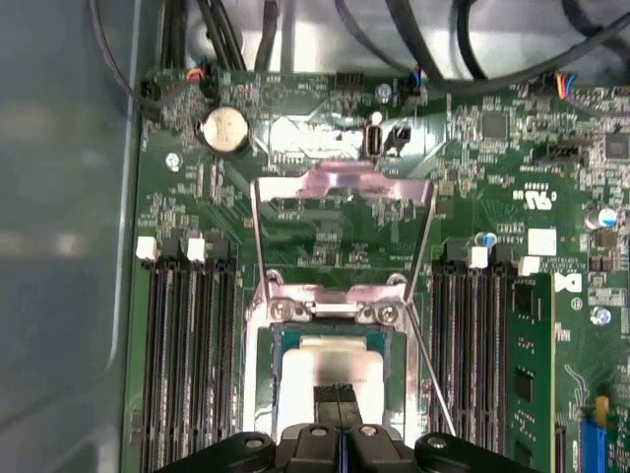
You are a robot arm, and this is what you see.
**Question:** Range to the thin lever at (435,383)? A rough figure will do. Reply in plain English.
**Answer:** The distance between the camera and the thin lever at (435,383) comes out to 17 cm.

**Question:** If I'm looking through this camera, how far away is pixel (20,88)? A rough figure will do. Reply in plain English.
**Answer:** The depth at pixel (20,88) is 11 cm.

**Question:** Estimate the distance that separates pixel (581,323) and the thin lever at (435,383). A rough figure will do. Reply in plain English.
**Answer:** A string stretched from pixel (581,323) to the thin lever at (435,383) would measure 7 cm.

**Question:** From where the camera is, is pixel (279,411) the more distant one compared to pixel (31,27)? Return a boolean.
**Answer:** True

